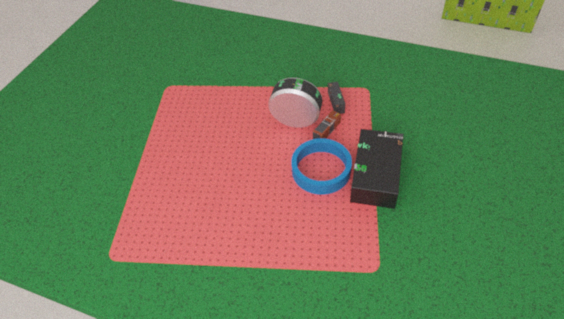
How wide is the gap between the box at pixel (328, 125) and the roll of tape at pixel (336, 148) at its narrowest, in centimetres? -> 0.8
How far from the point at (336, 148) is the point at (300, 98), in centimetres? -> 9.5
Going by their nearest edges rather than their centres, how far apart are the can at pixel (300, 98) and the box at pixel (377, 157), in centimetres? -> 7.1
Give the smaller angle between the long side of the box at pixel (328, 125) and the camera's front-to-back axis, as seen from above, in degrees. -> 40
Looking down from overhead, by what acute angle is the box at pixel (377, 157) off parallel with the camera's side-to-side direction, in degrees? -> 77
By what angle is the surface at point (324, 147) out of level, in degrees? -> 90
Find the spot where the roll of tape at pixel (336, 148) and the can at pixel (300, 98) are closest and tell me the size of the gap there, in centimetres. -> 3.7
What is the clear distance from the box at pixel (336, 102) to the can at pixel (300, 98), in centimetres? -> 2.6
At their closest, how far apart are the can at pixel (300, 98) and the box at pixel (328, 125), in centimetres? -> 0.7
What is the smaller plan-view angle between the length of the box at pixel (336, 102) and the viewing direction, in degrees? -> 5
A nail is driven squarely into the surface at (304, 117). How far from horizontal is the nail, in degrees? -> 0
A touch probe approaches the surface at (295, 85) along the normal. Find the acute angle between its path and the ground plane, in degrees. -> 87
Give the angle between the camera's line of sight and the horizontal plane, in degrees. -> 50
